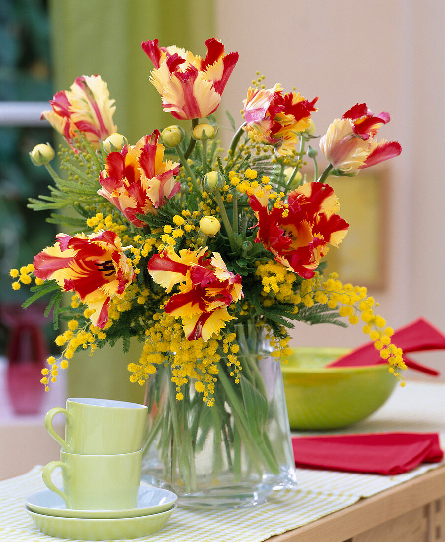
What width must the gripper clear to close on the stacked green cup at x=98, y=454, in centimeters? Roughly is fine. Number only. 10
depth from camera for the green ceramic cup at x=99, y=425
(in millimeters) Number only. 982
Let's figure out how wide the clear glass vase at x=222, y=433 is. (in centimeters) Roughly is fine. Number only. 16
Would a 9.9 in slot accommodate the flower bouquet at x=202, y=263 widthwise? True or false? false
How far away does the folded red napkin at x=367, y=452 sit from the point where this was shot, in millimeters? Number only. 1282
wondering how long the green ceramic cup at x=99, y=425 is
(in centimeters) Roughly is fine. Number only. 9
